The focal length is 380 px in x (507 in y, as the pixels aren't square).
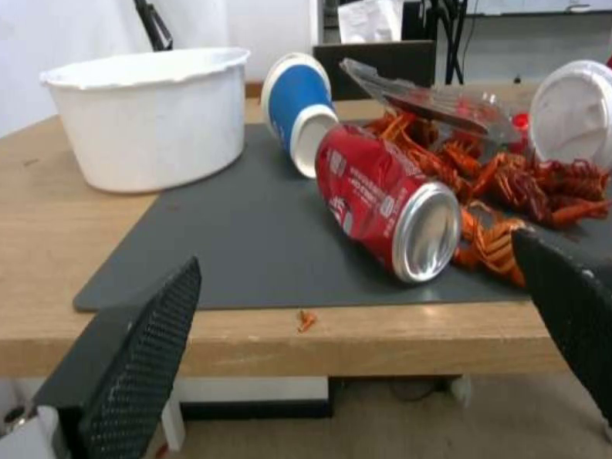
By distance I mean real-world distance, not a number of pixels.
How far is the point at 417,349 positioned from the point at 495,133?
24.1 cm

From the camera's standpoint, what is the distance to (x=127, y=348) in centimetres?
8.2

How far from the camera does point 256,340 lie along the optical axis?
229 mm

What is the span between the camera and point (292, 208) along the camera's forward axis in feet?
1.17

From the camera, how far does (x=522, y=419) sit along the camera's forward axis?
1.12m

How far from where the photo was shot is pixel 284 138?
0.42 meters

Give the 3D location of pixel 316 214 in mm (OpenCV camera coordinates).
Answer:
(10, -10, 345)

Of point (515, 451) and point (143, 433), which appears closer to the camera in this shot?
point (143, 433)

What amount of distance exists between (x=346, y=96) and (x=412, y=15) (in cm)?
209.0

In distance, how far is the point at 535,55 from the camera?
8.745 ft

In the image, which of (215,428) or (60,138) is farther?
(215,428)

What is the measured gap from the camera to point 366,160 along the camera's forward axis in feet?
0.96

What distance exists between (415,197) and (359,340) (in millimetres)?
75

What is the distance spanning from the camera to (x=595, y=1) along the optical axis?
237.1 centimetres

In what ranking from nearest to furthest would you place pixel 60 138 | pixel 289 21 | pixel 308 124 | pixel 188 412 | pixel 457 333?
pixel 457 333 < pixel 308 124 < pixel 60 138 < pixel 289 21 < pixel 188 412

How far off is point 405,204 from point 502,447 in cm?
108.5

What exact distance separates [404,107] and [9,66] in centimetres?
89.1

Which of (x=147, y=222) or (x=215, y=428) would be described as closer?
(x=147, y=222)

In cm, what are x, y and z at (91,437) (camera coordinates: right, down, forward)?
(-3.8, 2.8, 6.8)

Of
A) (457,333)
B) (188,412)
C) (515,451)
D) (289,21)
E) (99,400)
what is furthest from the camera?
(188,412)

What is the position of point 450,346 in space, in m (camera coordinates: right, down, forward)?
(0.085, 0.052, 0.218)

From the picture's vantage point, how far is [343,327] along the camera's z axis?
0.23 m

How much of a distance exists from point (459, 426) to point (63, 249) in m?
1.13
